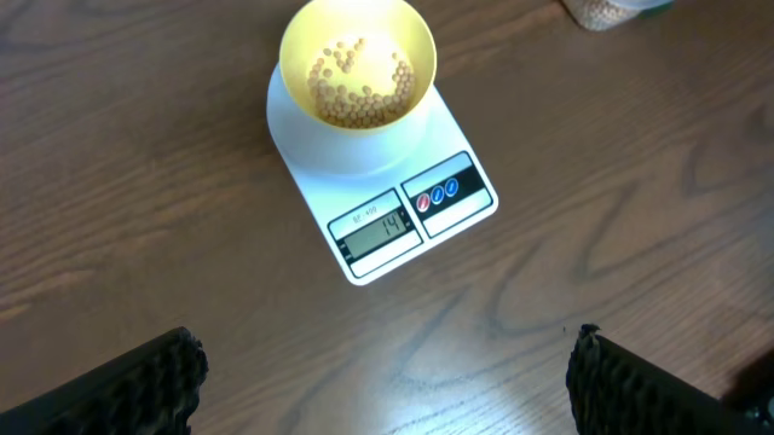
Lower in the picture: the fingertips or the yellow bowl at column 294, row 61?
the fingertips
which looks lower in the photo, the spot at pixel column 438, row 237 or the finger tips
the finger tips
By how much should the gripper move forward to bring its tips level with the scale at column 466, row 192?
approximately 25.3 cm
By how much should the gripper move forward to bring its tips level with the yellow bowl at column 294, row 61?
approximately 26.5 cm
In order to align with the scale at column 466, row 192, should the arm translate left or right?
right
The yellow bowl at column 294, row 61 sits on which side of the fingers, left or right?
left
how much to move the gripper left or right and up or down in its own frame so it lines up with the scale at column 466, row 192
right: 6.8 cm, down: 6.1 cm
